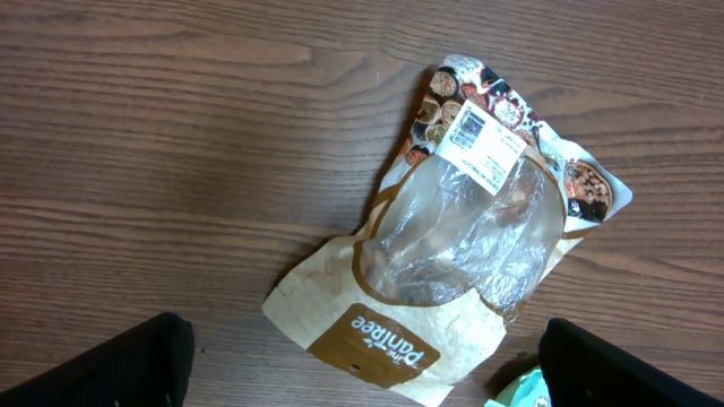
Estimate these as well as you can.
Question: To grab the white label at (481, 147), do I steer left or right? Reply in plain English.
Answer: Measured against the claw, the white label at (481, 147) lies right.

Question: The bag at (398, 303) is to the right of the end effector, true?
Answer: Yep

Question: how far forward along the gripper's axis is the white label at (481, 147) relative to the finger tips
(in centimetres) Reply in plain English.
Answer: The approach depth from the fingertips to the white label at (481, 147) is about 13.8 centimetres.

